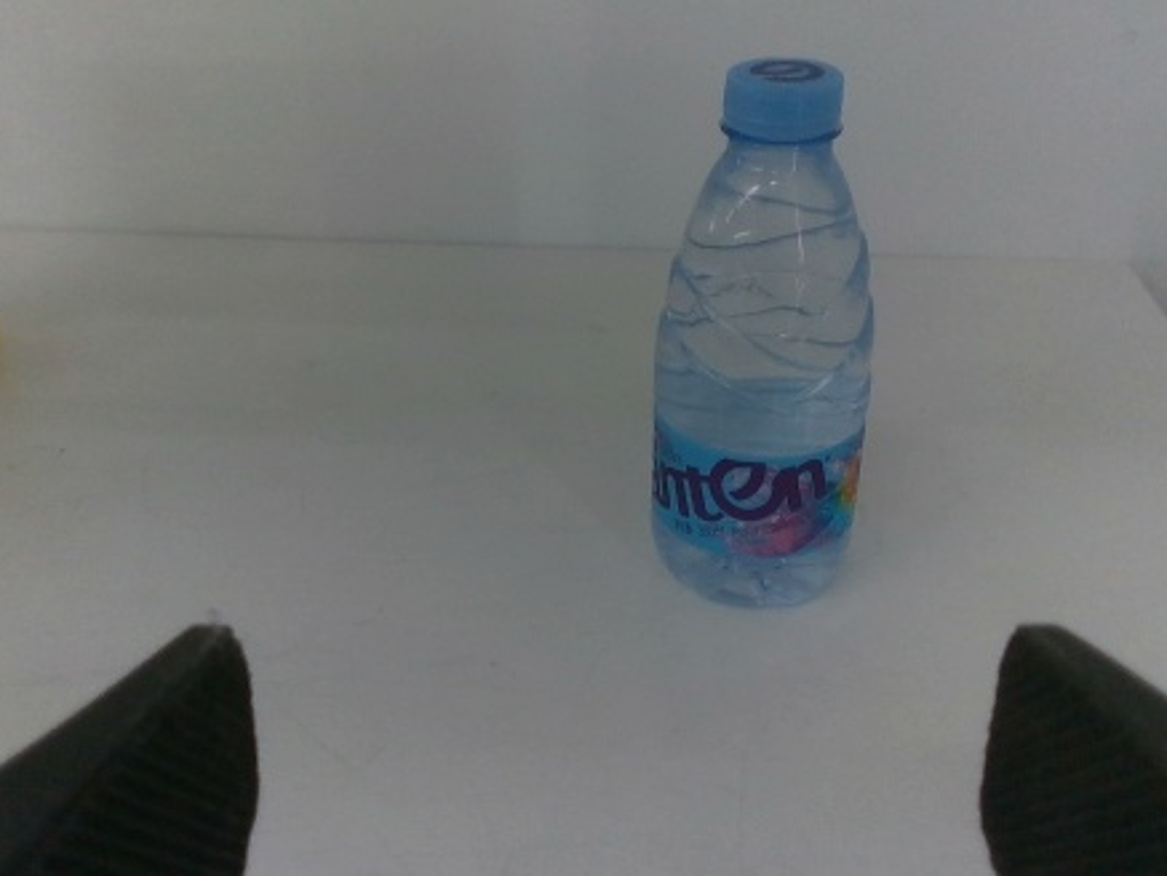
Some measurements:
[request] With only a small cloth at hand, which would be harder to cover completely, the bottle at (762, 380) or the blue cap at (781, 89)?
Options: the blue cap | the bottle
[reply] the bottle
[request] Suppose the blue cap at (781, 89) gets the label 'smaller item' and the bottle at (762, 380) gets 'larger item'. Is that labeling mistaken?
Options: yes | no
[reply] no
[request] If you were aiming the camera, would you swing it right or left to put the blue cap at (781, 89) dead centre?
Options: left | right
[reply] right
